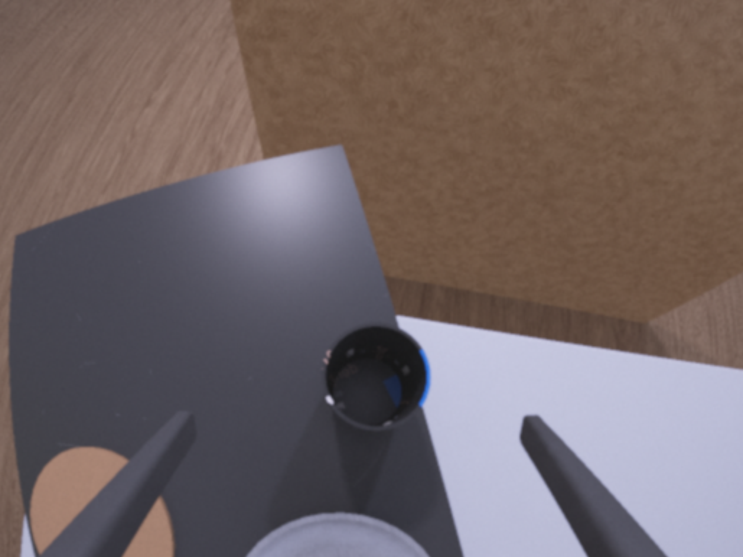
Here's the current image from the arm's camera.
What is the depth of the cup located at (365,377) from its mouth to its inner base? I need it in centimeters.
5.8
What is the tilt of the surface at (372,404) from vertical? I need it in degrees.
90
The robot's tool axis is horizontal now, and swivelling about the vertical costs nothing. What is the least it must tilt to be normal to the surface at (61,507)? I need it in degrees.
90
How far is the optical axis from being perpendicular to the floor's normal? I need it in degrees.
68
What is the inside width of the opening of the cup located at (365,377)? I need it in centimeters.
4.3
